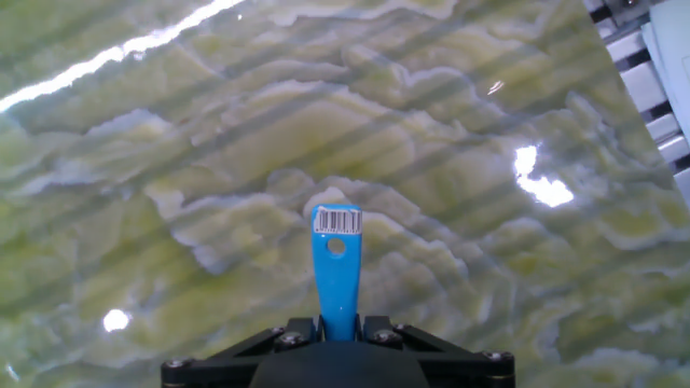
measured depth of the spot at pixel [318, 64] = 34.9 cm
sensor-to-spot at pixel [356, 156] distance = 34.6 cm
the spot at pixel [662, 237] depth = 34.0 cm
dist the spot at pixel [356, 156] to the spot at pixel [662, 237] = 22.0 cm
